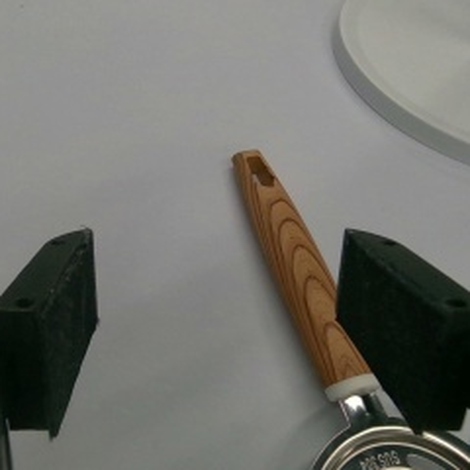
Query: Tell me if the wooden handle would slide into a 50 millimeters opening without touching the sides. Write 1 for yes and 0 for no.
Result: 1
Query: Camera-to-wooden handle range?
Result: Around 173 millimeters.
